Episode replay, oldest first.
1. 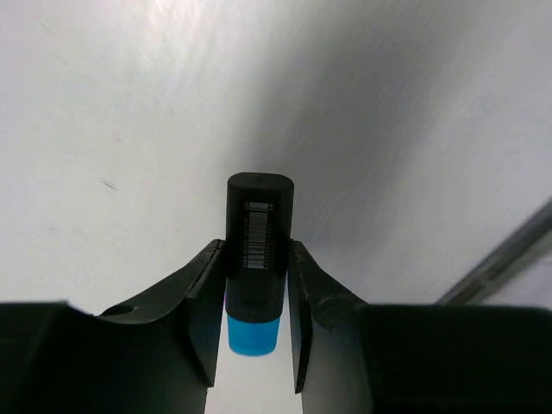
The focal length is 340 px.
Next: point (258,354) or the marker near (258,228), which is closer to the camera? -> The marker near (258,228).
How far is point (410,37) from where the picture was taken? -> 12.4 centimetres.
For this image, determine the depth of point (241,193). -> 12.3 centimetres.
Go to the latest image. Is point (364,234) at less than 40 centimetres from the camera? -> Yes.
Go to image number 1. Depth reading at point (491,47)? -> 12.6 centimetres.
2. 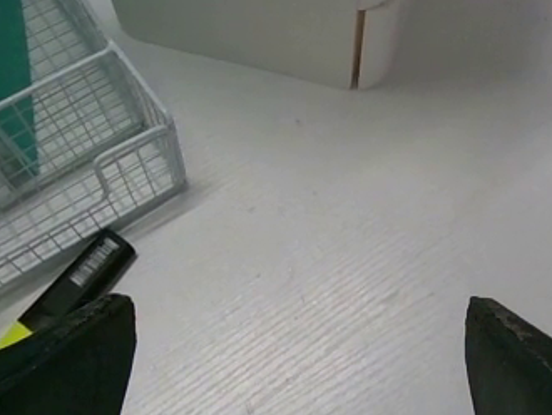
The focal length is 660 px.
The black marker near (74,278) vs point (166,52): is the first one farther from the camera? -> No.
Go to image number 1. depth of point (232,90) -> 13.6 centimetres.
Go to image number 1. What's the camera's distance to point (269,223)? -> 12.8 centimetres.
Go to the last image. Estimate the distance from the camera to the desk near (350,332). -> 37.6 centimetres.
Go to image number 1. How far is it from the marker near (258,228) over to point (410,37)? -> 9.1 centimetres.
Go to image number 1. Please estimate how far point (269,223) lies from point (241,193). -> 1.6 centimetres.
